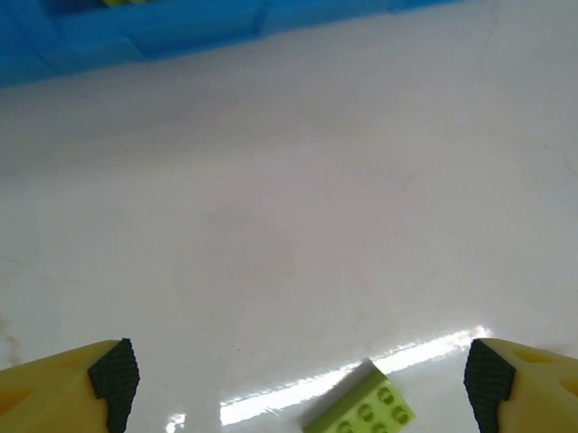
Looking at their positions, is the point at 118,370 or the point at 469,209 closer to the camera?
the point at 118,370

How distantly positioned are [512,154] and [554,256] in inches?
3.17

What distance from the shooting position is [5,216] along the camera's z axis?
0.754ft

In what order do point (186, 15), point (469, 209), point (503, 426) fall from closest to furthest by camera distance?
point (503, 426) < point (186, 15) < point (469, 209)

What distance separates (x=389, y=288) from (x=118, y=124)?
0.201 metres

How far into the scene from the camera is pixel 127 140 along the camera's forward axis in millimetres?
240

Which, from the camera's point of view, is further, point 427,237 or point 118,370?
point 427,237

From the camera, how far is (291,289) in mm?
255

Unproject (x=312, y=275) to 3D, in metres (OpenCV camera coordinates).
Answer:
(0.015, 0.038, 0.257)

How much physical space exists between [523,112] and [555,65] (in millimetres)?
45

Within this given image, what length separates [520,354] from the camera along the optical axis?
8.0 centimetres

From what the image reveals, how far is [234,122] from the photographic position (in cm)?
25.0

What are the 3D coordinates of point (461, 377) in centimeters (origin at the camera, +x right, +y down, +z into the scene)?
(11.9, 11.2, 27.3)

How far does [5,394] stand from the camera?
2.85 inches

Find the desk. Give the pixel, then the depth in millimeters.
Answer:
(272, 222), 253 millimeters

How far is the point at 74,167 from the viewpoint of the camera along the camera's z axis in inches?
9.27

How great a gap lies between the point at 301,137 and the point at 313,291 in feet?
0.326

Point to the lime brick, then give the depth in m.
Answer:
(359, 421), 0.243 m

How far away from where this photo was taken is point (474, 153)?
0.902ft
